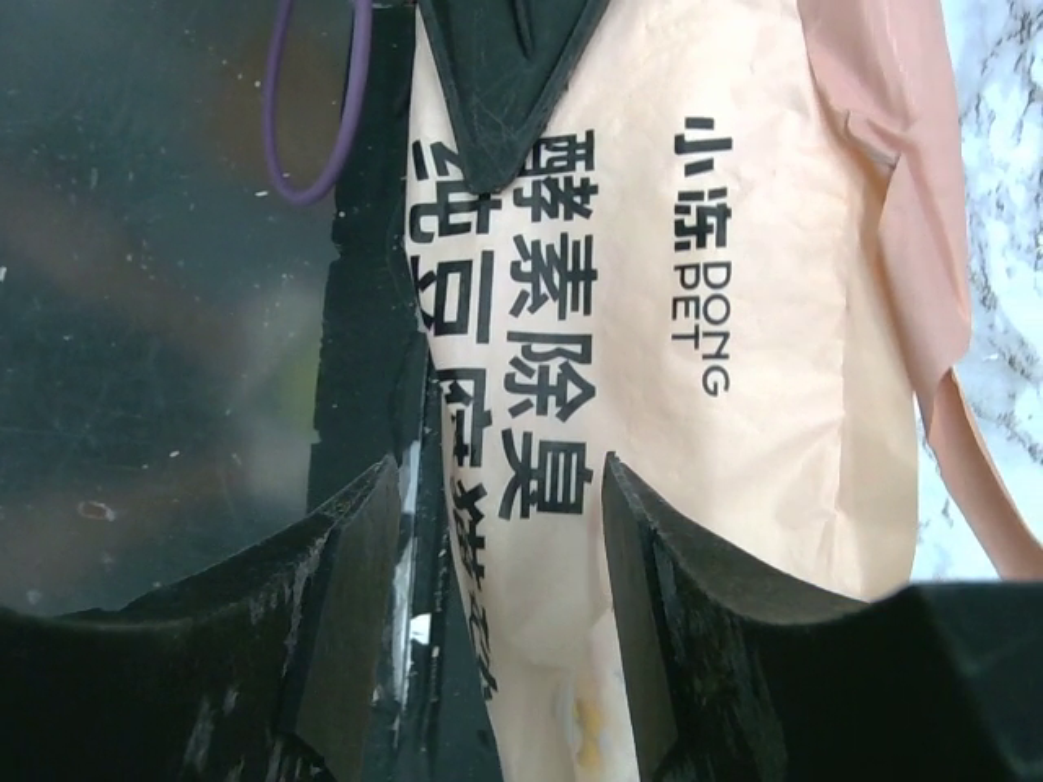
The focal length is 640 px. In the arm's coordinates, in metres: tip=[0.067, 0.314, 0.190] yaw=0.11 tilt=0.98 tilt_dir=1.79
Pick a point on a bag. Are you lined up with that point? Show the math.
Bag: at (711, 284)
Going straight down, the gripper lands at: (511, 476)
Error right in the picture ≈ 0.050 m
Error up in the picture ≈ 0.045 m
Picture right, in the arm's axes = (cos(yaw), sin(yaw)) = (cos(0.11), sin(0.11)) = (0.994, 0.110)
Picture up, in the arm's axes = (-sin(yaw), cos(yaw)) = (-0.110, 0.994)
Move = error right × picture right + error up × picture up = 0.050 × (0.994, 0.110) + 0.045 × (-0.110, 0.994) = (0.045, 0.050) m
New position = tip + move = (0.067, 0.314) + (0.045, 0.050) = (0.112, 0.364) m
Length of the move = √(0.045² + 0.050²) = 0.067 m
Lined up (within 0.02 m)? 0.067 ≥ 0.02, so no
